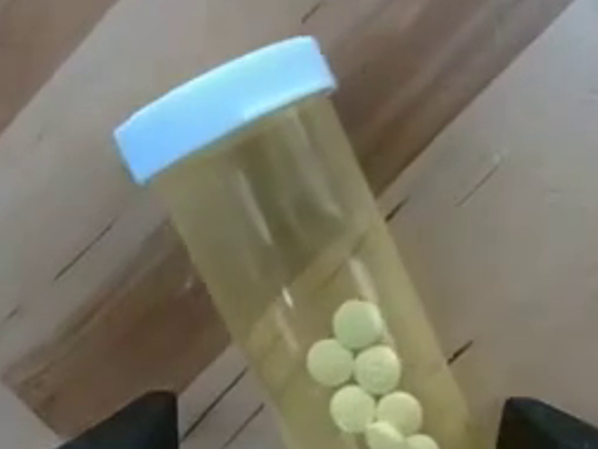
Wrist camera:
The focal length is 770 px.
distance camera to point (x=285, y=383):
99 mm
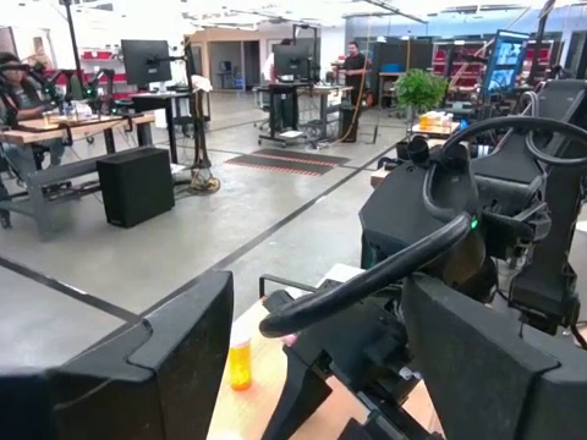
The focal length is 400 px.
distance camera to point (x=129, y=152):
3418 mm
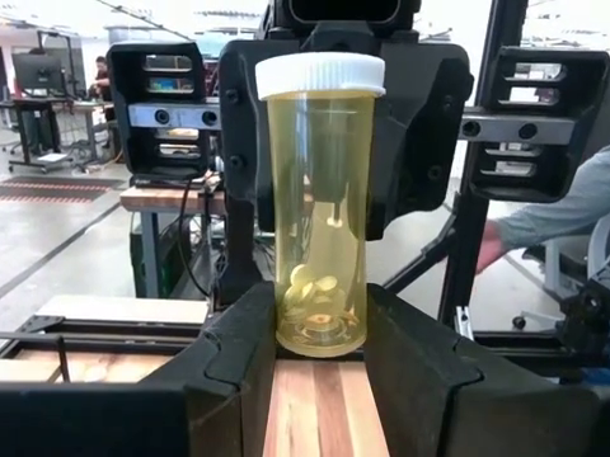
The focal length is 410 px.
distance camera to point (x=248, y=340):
72 mm
